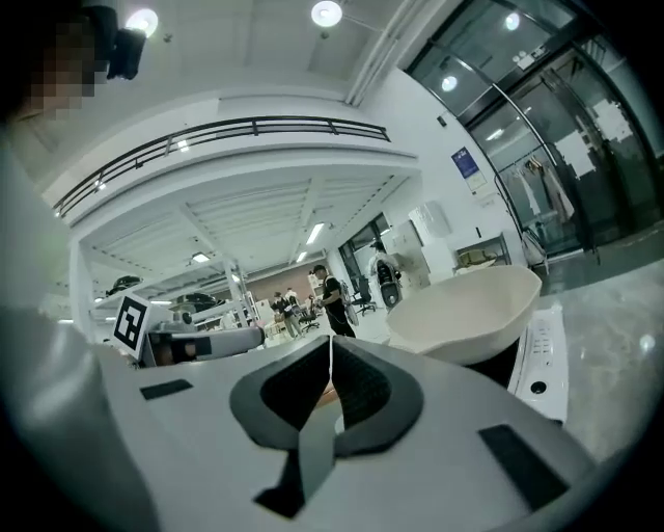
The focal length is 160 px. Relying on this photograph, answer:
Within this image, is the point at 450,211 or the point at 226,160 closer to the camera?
the point at 226,160

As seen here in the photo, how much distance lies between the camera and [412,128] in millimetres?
2108

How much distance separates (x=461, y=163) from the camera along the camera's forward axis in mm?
1693

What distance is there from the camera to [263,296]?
5.04 m

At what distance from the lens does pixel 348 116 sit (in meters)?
2.43

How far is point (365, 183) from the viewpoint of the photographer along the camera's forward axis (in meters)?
2.80

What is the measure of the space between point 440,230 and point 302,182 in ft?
7.38

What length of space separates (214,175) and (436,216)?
2.99 metres

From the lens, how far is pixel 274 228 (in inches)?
127.74

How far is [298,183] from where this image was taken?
2.13 m

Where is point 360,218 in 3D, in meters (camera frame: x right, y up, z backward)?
(0.755, 1.172, -4.163)

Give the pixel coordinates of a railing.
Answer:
(228, 127)

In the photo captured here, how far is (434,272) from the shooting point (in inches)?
90.52

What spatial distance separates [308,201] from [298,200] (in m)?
0.19

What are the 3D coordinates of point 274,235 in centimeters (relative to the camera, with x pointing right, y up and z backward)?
(-140.0, 62.6, -358.2)

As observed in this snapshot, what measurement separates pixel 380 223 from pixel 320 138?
2.91 metres

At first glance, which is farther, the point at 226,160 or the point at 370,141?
the point at 370,141
